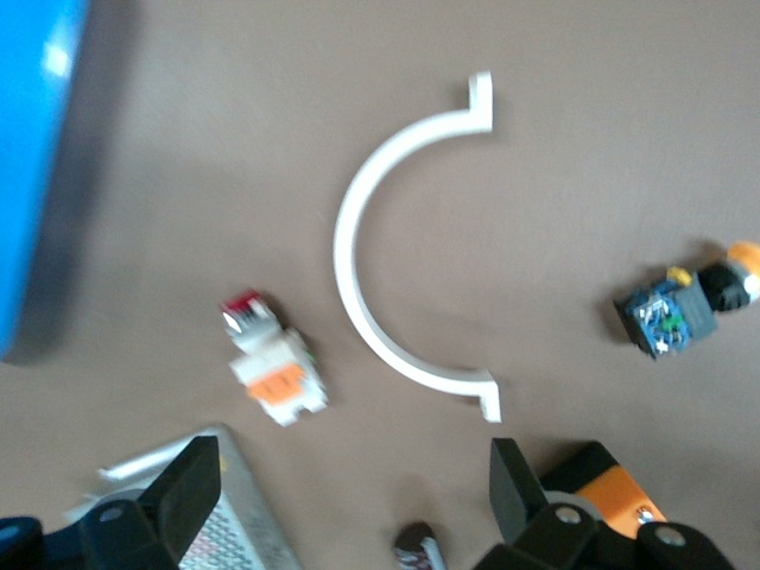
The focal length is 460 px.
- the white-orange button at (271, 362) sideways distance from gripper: 56 millimeters left
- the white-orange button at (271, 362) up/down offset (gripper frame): 10 millimeters up
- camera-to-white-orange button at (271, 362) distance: 270 millimeters
